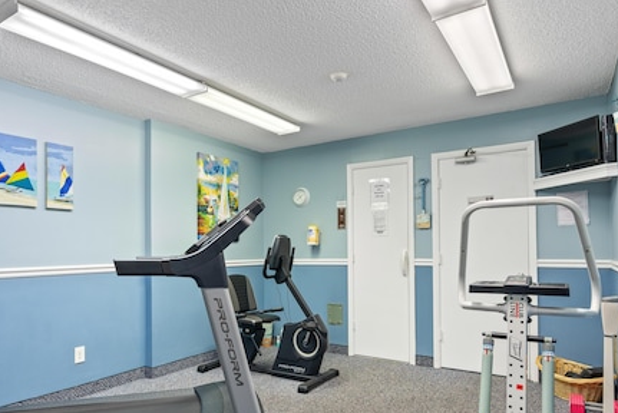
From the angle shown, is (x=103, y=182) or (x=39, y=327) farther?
(x=103, y=182)

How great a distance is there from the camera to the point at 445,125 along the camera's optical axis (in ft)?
14.2

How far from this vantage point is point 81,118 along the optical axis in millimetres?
3498

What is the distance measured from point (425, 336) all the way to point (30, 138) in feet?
12.9

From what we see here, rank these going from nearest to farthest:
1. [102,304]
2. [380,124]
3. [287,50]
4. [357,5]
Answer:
[357,5], [287,50], [102,304], [380,124]

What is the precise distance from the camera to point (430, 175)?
4327 millimetres

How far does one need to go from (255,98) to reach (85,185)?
162 centimetres

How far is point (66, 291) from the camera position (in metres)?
3.20

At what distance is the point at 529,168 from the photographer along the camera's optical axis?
153 inches

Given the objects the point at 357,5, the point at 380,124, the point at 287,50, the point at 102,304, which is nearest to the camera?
the point at 357,5

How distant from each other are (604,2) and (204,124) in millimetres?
3198

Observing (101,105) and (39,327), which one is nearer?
(39,327)

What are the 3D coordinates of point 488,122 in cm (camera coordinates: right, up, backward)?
(169, 78, -412)

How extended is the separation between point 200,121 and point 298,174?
151cm

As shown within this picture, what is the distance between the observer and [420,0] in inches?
87.2

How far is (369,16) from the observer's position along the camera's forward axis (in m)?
2.37

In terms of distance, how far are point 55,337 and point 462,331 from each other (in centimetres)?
359

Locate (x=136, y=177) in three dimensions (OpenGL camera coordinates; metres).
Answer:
(-1.63, 0.27, -3.89)

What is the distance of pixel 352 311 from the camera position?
4651 millimetres

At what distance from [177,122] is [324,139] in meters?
1.68

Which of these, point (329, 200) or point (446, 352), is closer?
point (446, 352)

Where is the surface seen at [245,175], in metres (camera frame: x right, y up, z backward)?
(-0.79, 0.37, -5.18)

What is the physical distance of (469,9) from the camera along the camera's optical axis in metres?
2.24
